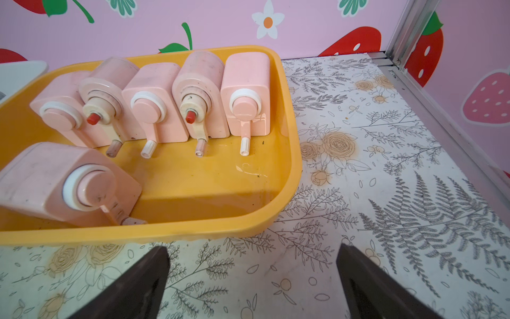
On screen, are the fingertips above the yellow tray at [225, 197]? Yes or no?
no
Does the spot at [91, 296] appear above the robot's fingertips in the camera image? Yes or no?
no
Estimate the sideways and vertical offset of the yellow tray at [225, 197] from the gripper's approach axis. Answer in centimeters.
left by 3.0 cm, down by 3.9 cm
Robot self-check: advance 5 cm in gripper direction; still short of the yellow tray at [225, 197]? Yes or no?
yes
